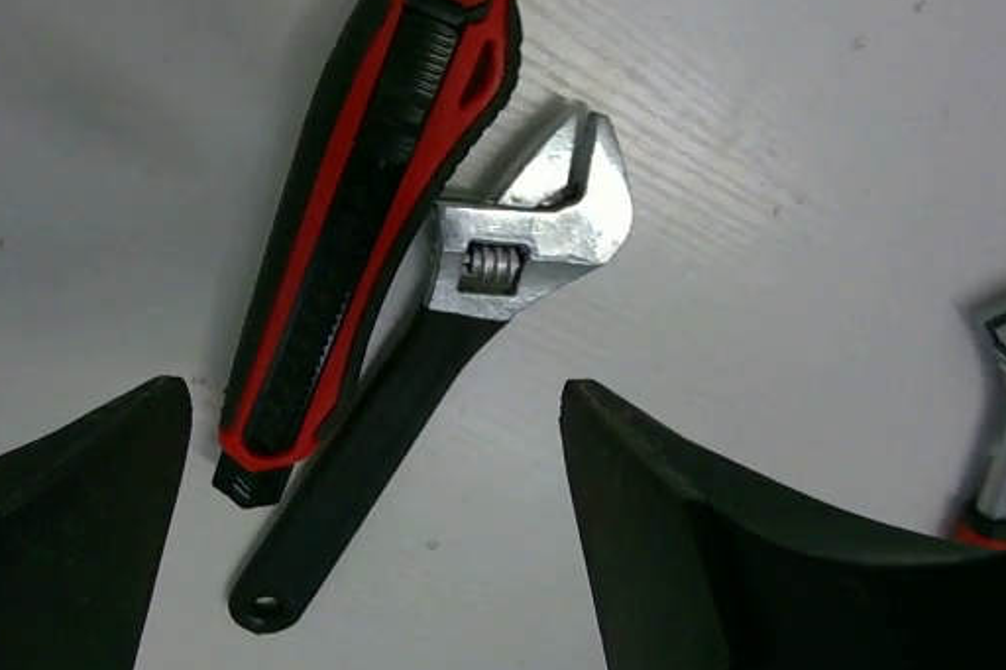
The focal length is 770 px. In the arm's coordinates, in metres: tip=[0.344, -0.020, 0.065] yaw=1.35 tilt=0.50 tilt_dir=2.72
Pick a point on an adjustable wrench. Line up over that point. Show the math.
Adjustable wrench: at (553, 221)
Spot straight below the gripper: (361, 309)
Gap right in the image: about 0.048 m
Gap up in the image: about 0.020 m
Image right, in the arm's axes = (cos(yaw), sin(yaw)) = (cos(1.35), sin(1.35)) = (0.219, 0.976)
Image up, in the arm's axes = (-sin(yaw), cos(yaw)) = (-0.976, 0.219)
Move = gap right * image right + gap up * image up = 0.048 * (0.219, 0.976) + 0.020 * (-0.976, 0.219) = (-0.009, 0.051) m
Goal = tip + move = (0.344, -0.020) + (-0.009, 0.051) = (0.335, 0.031) m
Distance to move = sqrt((-0.009)^2 + 0.051^2) = 0.052 m
Already lined up (within 0.02 m)? 0.052 >= 0.02, so no
